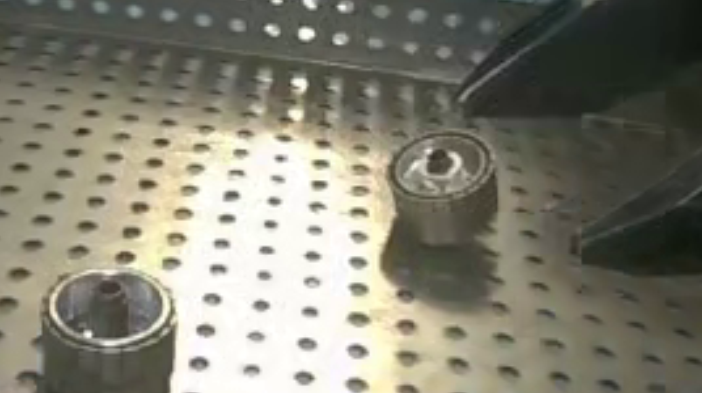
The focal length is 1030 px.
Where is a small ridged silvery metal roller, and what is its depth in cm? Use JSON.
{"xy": [108, 318], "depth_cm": 27.8}
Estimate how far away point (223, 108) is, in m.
0.41
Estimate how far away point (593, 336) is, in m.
0.32
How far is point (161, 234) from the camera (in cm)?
34.2
